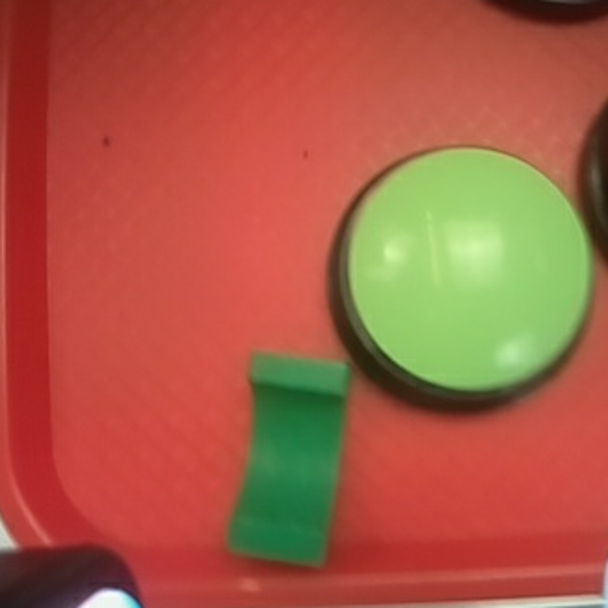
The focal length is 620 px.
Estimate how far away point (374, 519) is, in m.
0.220
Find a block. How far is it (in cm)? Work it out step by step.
Pixel: (289, 458)
Opposite edges: (275, 560), (303, 357)
Size in pixels = sqrt((303 - 275)^2 + (560 - 357)^2) = 205 px
True size: about 6.4 cm
Distance from the camera = focal length * true size / size in pixels = 620 * 6.4 / 205 = 19.4 cm
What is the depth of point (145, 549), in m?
0.219
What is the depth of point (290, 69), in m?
0.231
